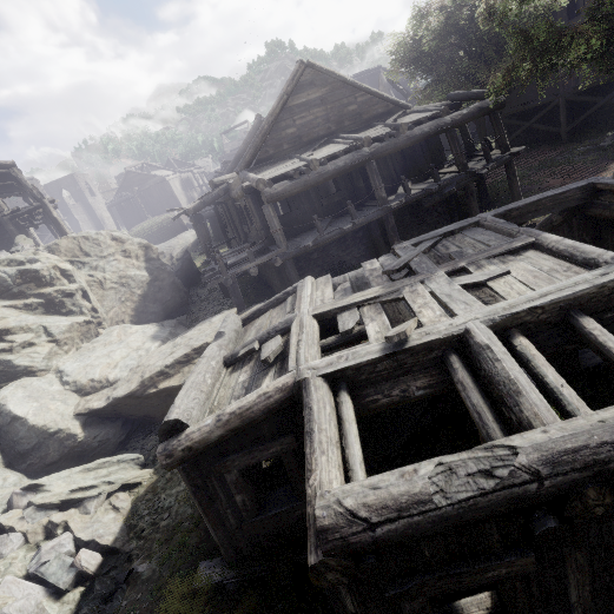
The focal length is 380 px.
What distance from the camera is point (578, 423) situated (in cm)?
291

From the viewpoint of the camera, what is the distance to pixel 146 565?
7.14 m

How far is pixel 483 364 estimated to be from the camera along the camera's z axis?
13.7ft

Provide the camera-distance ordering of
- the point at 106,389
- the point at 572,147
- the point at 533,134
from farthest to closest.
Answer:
the point at 533,134
the point at 572,147
the point at 106,389

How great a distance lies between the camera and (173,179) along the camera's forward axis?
59705 millimetres

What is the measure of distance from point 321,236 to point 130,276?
996 centimetres

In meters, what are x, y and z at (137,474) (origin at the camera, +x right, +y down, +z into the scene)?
(-4.29, 4.27, 9.52)

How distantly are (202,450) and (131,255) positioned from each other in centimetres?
1632

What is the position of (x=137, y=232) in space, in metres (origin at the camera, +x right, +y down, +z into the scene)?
(-18.87, -8.14, 43.80)

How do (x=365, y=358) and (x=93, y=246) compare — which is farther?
(x=93, y=246)

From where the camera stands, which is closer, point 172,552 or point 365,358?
point 365,358

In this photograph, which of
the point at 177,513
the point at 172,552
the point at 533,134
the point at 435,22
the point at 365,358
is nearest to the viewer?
the point at 365,358

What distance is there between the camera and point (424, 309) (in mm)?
5715

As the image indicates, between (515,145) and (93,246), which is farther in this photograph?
(515,145)

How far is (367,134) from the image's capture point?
1594 centimetres

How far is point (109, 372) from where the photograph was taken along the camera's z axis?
12.0 m

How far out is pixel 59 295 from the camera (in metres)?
14.9

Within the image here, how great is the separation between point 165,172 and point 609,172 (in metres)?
56.6

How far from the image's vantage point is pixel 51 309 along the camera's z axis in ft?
48.7

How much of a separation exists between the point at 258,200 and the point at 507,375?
45.5 feet

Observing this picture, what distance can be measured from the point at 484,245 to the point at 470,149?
14255 mm

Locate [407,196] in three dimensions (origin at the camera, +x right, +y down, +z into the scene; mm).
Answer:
(4205, -4561, 15845)

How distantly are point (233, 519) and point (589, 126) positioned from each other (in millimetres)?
32920
